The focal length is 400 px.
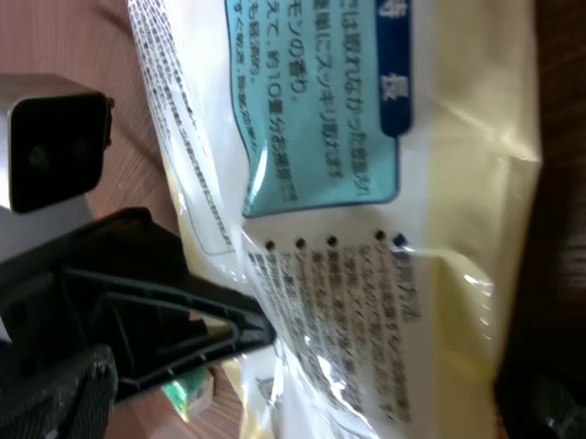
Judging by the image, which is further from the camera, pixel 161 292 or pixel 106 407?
pixel 161 292

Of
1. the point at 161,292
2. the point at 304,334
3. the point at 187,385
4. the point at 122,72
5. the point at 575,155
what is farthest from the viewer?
the point at 187,385

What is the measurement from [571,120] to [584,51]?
11mm

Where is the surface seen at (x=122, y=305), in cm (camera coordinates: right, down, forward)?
(-6.2, 3.1, 14.6)

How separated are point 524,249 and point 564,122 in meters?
0.028

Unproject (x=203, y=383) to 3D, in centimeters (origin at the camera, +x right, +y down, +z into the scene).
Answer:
(-6.7, 12.3, 29.8)

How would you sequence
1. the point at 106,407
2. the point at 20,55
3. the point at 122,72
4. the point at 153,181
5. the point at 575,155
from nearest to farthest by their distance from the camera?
the point at 575,155
the point at 106,407
the point at 122,72
the point at 153,181
the point at 20,55

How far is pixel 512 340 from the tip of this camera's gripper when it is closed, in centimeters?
5.1

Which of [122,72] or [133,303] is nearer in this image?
[133,303]

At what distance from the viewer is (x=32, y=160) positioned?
134 millimetres

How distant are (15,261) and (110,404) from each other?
7.9cm

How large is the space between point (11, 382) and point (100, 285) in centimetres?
4.1

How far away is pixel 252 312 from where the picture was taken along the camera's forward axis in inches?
5.39

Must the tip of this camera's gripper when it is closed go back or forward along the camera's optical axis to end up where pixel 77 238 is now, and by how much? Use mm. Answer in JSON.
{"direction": "forward", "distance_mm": 64}

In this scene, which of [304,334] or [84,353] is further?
[304,334]

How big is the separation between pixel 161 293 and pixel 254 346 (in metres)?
0.038

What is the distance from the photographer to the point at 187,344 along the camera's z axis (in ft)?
0.515

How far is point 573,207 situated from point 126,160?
0.254 meters

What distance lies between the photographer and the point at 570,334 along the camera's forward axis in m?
0.084

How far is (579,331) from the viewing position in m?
0.082

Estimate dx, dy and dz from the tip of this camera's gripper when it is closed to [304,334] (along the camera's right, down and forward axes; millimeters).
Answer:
(0, -1, 22)

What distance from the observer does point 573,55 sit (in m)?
0.065

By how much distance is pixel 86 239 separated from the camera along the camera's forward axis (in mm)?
157

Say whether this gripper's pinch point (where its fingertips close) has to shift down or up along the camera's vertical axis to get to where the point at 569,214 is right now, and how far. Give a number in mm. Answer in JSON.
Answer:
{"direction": "up", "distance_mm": 36}

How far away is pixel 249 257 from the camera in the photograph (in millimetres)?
119

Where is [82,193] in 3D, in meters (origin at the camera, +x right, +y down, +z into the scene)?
(-0.083, -0.010, 0.159)

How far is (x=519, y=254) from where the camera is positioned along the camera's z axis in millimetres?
86
